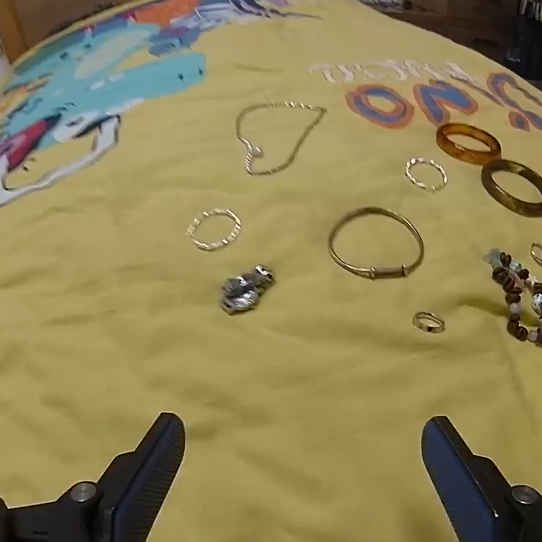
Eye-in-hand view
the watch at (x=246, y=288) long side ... 3.8 centimetres
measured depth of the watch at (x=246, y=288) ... 23.5 centimetres
